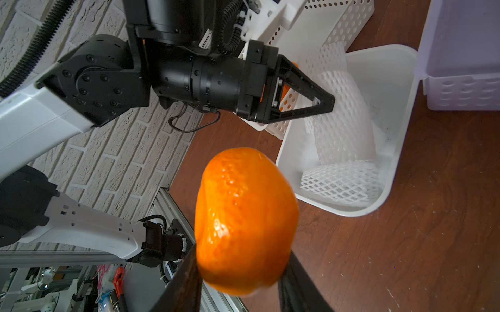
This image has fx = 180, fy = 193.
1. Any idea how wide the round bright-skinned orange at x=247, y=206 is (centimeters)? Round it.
5 centimeters.
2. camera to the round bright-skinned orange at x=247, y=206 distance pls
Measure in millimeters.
71 millimeters.
